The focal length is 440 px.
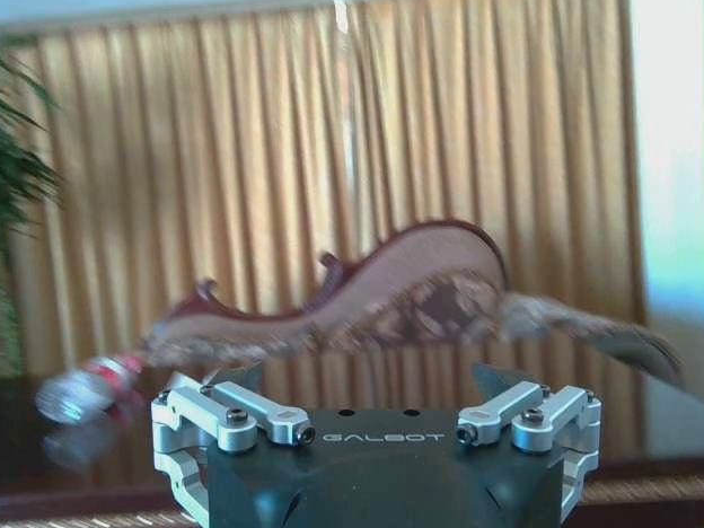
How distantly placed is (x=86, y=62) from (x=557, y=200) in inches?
111.64

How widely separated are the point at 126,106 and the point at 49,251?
968mm

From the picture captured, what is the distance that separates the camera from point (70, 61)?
2508 mm

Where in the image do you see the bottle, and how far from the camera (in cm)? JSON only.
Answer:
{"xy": [87, 390], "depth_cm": 59.4}

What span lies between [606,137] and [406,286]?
1679 millimetres

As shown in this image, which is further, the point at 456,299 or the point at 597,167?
the point at 597,167

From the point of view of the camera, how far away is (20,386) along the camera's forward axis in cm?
78.4

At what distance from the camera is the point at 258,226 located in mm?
2557

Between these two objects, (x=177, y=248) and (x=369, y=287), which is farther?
(x=177, y=248)

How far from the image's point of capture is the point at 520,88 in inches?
100.29

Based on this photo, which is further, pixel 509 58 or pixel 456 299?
pixel 509 58

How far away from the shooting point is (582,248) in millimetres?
2603

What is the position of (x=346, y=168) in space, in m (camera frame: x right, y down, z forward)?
(-0.028, -0.546, 2.536)

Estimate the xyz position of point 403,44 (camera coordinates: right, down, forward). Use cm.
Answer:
(29.5, -126.1, 253.8)

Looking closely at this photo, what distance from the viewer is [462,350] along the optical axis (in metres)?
0.765

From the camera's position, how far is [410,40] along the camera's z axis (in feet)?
8.328

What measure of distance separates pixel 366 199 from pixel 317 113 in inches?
22.06

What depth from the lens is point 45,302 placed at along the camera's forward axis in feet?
8.454
